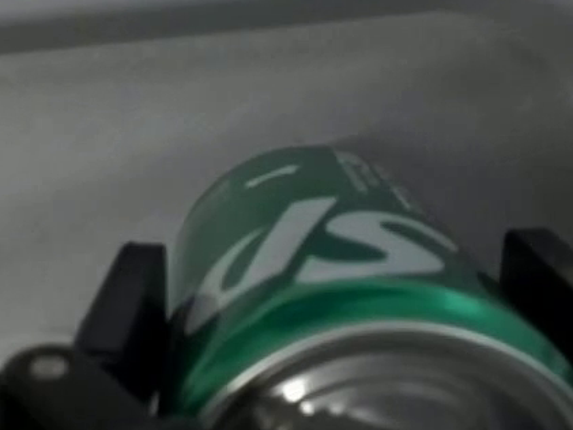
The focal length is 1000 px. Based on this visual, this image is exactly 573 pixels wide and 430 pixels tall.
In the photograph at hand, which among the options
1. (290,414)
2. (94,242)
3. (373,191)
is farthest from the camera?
(94,242)

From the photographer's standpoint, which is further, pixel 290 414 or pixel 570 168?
pixel 570 168

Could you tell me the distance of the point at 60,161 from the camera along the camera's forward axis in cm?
22.7

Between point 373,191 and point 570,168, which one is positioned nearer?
point 373,191

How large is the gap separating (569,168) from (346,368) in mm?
122

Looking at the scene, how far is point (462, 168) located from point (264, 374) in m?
0.117

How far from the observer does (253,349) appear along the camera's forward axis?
129 millimetres

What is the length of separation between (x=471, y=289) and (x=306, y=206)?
34 millimetres

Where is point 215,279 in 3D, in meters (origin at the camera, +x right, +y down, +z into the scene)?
(-0.011, 0.010, 0.151)

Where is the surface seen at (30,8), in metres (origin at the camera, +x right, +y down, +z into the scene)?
(-0.056, -0.045, 0.211)

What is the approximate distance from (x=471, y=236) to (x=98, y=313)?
126 mm

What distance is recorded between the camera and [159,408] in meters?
0.105

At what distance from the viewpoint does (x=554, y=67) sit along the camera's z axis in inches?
8.87

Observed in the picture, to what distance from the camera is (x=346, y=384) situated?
5.10 inches

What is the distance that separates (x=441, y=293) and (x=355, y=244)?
1.6 cm

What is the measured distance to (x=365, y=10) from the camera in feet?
0.716

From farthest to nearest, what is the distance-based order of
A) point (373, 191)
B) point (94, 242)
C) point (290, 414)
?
point (94, 242), point (373, 191), point (290, 414)

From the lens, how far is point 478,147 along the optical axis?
23.1cm

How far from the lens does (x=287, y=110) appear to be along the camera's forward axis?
22.7 cm

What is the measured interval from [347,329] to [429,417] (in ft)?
0.052

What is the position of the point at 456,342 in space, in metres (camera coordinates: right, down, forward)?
(0.021, 0.016, 0.131)

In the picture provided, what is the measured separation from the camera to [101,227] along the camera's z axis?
23.2cm
